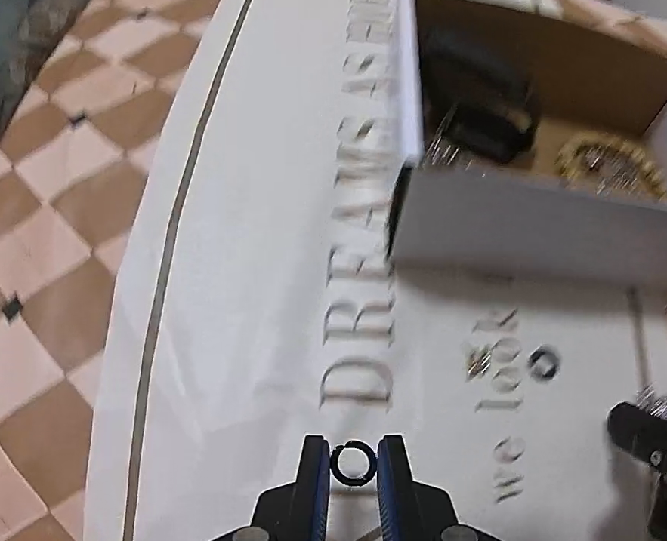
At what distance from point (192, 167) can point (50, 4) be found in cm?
32.8

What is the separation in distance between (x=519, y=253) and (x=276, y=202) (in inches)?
4.34

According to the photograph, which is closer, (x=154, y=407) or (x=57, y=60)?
(x=154, y=407)

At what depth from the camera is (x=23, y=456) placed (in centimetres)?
15.7

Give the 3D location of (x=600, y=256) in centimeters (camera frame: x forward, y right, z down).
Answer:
(17.5, 11.4, -0.9)

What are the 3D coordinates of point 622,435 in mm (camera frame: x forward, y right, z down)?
(150, 115, 63)

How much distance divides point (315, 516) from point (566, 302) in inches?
6.41

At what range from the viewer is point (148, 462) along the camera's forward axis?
16.0cm

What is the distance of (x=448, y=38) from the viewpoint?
191mm

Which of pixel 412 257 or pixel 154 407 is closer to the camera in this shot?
pixel 154 407

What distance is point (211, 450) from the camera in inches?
6.43

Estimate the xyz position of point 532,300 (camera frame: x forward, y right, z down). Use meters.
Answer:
(0.194, 0.089, 0.012)

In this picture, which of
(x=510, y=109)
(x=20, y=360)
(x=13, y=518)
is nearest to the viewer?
(x=13, y=518)

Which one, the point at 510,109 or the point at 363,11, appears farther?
the point at 363,11

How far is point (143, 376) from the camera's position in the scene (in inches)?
6.92

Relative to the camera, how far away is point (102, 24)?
0.293 m

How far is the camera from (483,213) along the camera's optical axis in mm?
157

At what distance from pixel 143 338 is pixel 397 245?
113mm

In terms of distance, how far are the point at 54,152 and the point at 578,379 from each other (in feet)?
0.985

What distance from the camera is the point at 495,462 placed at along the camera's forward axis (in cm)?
16.3

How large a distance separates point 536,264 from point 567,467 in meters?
0.088

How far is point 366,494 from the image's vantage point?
15.7 cm

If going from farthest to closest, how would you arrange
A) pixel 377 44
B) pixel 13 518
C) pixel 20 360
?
pixel 377 44, pixel 20 360, pixel 13 518
